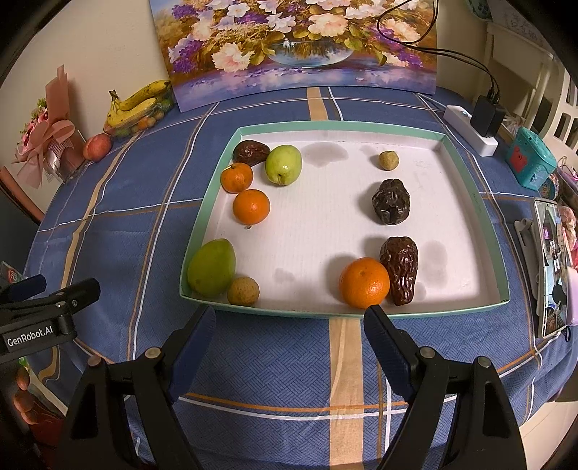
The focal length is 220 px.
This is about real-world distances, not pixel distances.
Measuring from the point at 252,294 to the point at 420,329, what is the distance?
143 mm

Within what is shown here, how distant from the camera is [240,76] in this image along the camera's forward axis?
13.77 inches

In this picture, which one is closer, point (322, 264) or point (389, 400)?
point (389, 400)

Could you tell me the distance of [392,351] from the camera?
2.91 inches

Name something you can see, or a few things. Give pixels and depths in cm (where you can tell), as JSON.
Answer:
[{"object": "orange", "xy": [364, 283], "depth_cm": 14.7}, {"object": "wrinkled date", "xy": [399, 269], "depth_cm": 15.3}, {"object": "flower painting", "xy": [303, 47]}]

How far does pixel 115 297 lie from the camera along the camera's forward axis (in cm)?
20.4

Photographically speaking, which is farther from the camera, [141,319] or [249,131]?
[249,131]

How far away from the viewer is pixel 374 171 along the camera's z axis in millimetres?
233

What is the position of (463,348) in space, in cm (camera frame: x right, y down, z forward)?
(15.5, 8.8, 13.5)

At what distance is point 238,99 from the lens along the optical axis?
14.97 inches

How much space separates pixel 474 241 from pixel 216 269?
0.848 ft

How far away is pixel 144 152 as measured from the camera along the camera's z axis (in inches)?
13.39

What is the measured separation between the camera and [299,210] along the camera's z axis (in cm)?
22.0

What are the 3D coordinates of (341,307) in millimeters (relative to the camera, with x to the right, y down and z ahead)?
(43, 47, 172)

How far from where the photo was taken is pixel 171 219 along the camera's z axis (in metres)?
0.245

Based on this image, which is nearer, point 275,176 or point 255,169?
point 275,176

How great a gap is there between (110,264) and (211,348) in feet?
0.644

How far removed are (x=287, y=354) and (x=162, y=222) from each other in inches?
8.33
